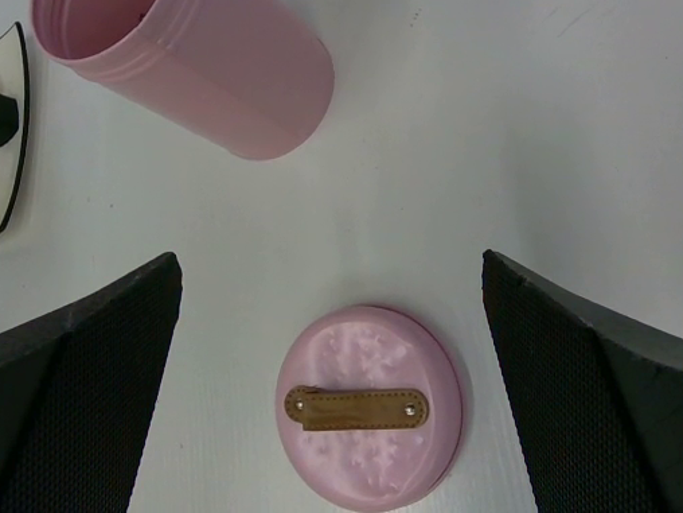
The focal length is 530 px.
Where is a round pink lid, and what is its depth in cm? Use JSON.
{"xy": [362, 348], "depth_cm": 28.7}
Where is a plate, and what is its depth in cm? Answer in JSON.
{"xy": [2, 61], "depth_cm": 52.7}
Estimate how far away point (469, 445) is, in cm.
27.3
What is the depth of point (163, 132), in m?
0.425
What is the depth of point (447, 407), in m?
0.267
